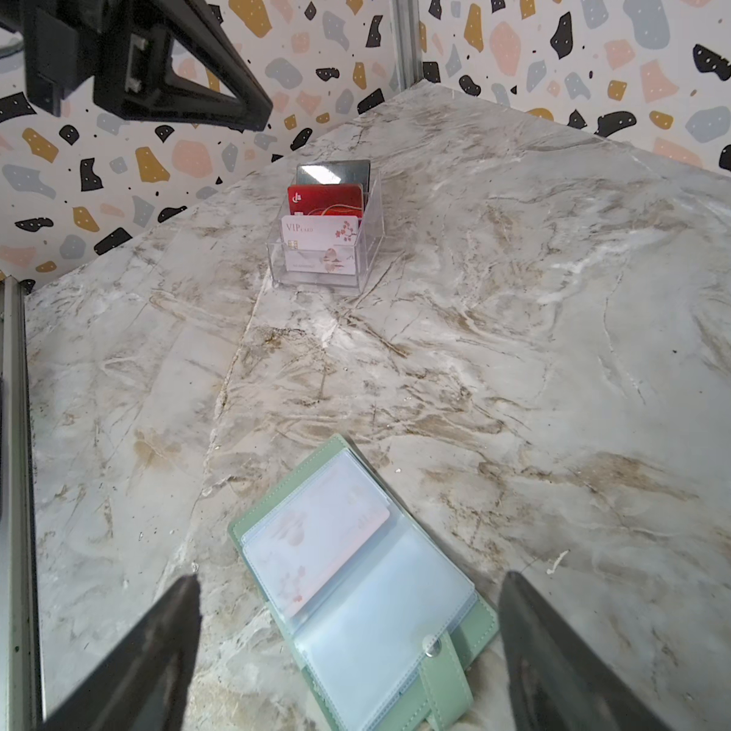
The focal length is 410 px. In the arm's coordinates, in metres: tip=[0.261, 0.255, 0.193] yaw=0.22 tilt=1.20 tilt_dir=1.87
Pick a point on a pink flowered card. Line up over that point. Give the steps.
Pink flowered card: at (329, 526)
Going straight down, the gripper lands at: (407, 682)
Gap right in the image ≈ -0.043 m
Gap up in the image ≈ 0.081 m
Image right, in the arm's axes = (cos(yaw), sin(yaw)) = (cos(0.22), sin(0.22)) = (0.976, 0.218)
Image up, in the arm's axes = (-sin(yaw), cos(yaw)) = (-0.218, 0.976)
Move = gap right × image right + gap up × image up = -0.043 × (0.976, 0.218) + 0.081 × (-0.218, 0.976) = (-0.060, 0.070) m
Goal = tip + move = (0.261, 0.255) + (-0.060, 0.070) = (0.201, 0.325) m
Distance to move = √((-0.060)² + 0.070²) = 0.092 m
Lined up before moving (within 0.02 m)? 0.092 ≥ 0.02, so no
